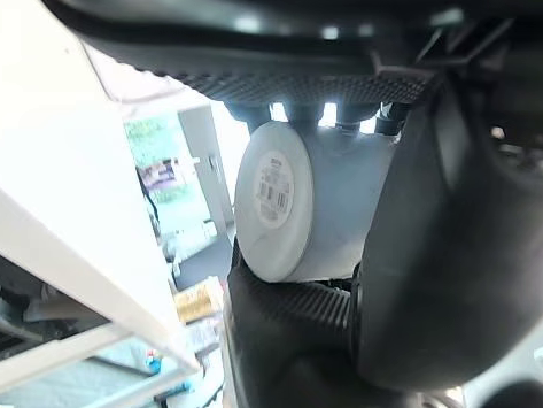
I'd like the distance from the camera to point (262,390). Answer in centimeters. About 8.4 cm.
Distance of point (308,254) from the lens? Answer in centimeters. The camera is 8.6 cm from point (308,254).
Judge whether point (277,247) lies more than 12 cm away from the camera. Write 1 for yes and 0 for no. 0
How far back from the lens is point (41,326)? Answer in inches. Maybe 19.4 in.
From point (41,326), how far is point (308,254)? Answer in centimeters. The distance is about 53.4 cm.
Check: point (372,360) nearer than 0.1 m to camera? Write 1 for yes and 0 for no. 1
